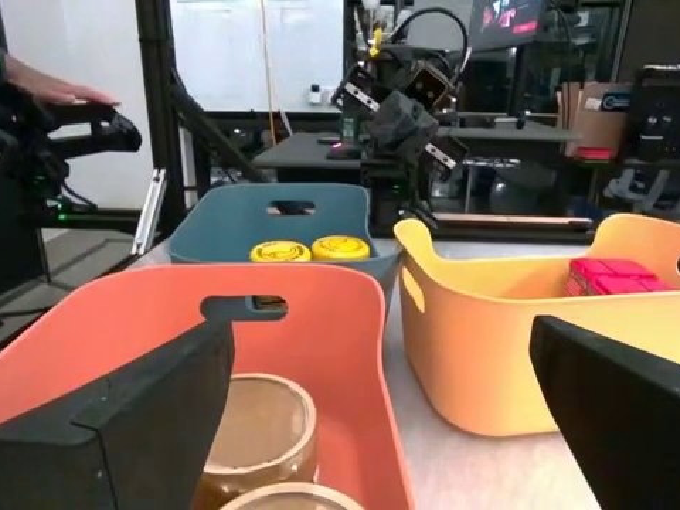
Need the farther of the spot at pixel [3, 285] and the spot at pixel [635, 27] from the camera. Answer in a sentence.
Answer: Of the spot at pixel [3, 285] and the spot at pixel [635, 27], the one farther from the camera is the spot at pixel [635, 27].
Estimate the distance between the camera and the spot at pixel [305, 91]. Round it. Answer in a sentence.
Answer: The spot at pixel [305, 91] sits 3.4 m from the camera.
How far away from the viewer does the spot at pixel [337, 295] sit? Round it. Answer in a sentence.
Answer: The camera depth at the spot at pixel [337, 295] is 0.3 m.
